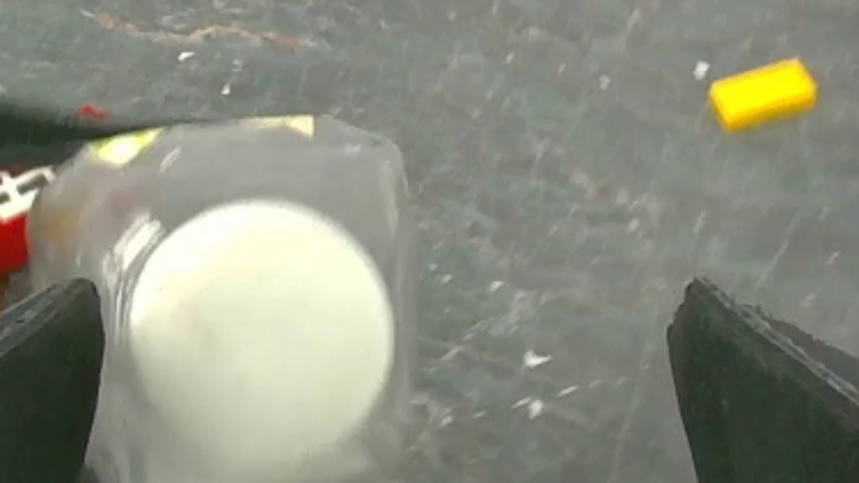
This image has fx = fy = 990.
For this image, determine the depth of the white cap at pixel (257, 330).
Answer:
142 mm
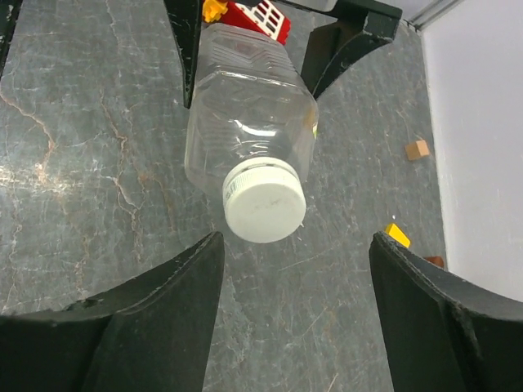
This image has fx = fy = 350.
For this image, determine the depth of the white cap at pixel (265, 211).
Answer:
169 mm
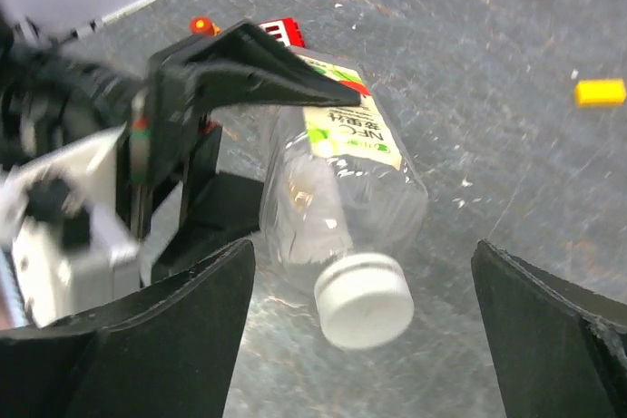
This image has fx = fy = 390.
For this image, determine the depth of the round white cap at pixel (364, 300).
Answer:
154 mm
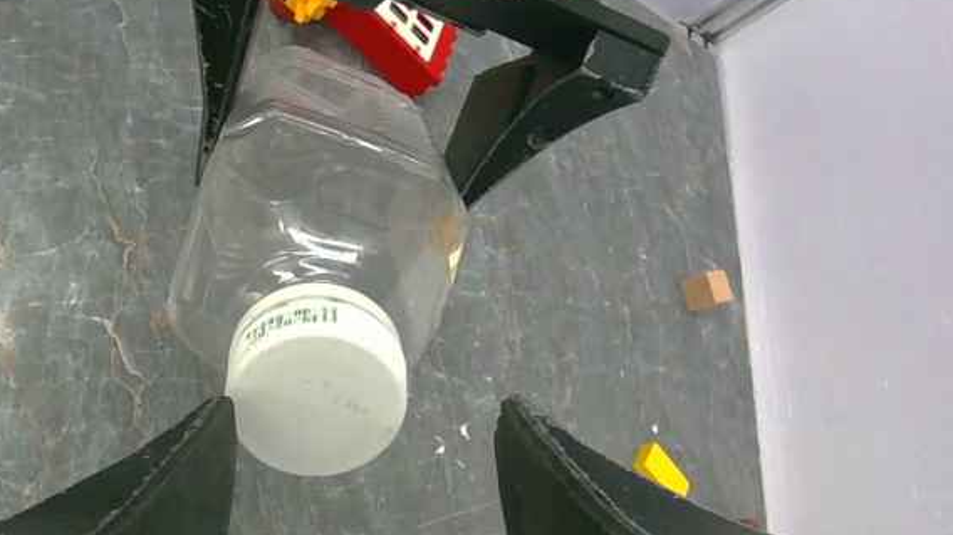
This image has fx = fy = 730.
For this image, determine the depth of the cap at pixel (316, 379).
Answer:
153 mm
